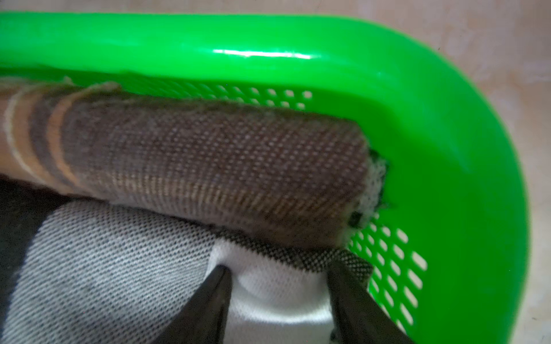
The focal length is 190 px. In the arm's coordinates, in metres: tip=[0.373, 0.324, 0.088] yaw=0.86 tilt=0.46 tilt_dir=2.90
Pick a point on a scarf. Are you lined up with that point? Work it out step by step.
Scarf: at (134, 267)
Where the gripper would land: (276, 280)
Error right in the picture ≈ -0.068 m
Error up in the picture ≈ 0.006 m
Picture right, in the arm's axes = (cos(yaw), sin(yaw)) = (cos(0.86), sin(0.86)) = (0.652, 0.758)
Picture up, in the arm's axes = (-sin(yaw), cos(yaw)) = (-0.758, 0.652)
Move = error right * picture right + error up * picture up = -0.068 * (0.652, 0.758) + 0.006 * (-0.758, 0.652) = (-0.049, -0.048) m
Target = tip + move = (0.373, 0.324) + (-0.049, -0.048) = (0.324, 0.276) m
Length of the move = sqrt((-0.049)^2 + (-0.048)^2) = 0.069 m
Lined up (within 0.02 m)? 0.069 >= 0.02, so no
